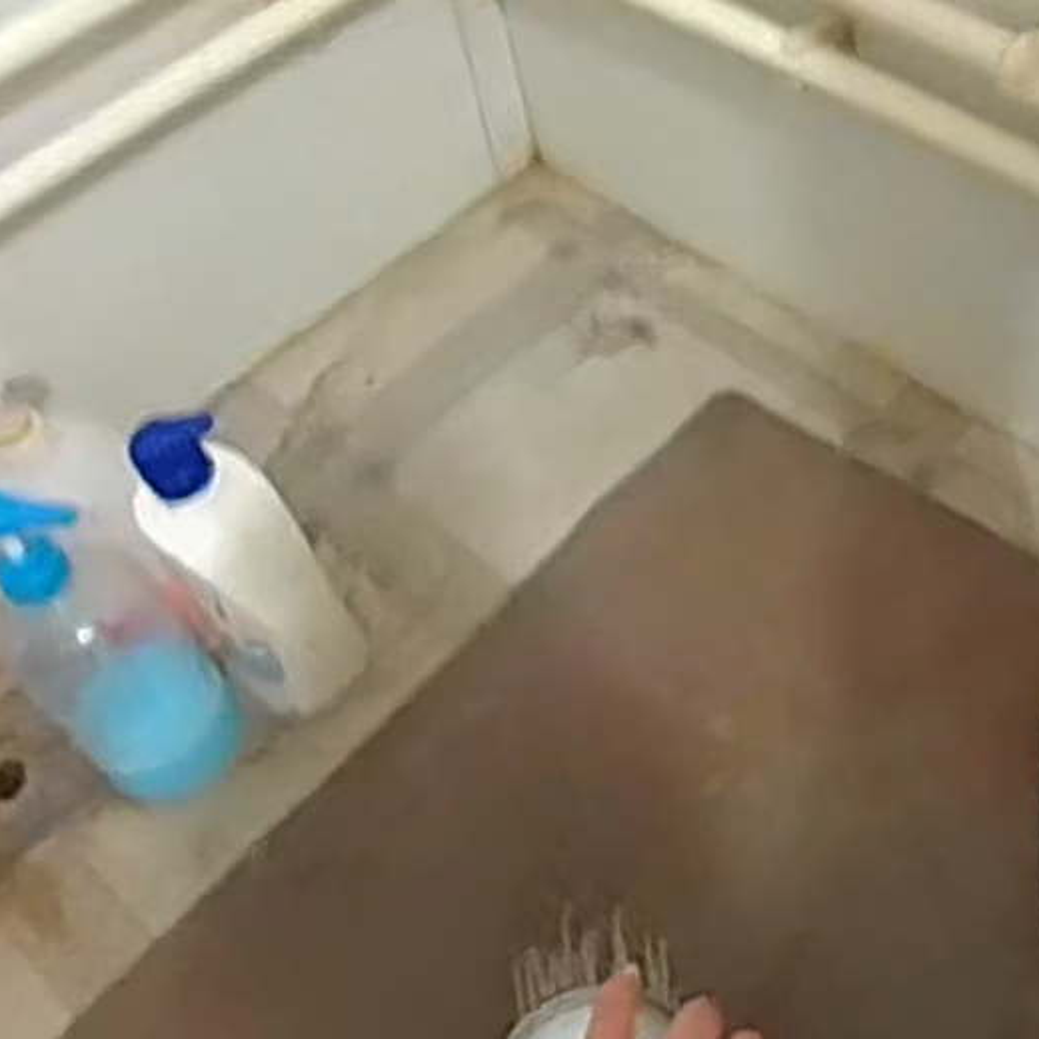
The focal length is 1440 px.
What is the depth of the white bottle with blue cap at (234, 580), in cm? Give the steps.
Edge pixels: (151, 418), (332, 705)
Physical span ≈ 20.0 cm
Apparent span = √((332 − 151)² + (705 − 418)²) = 339 px
Depth = focal length × physical span ÷ apparent span = 1440 × 20.0 ÷ 339 = 85.0 cm
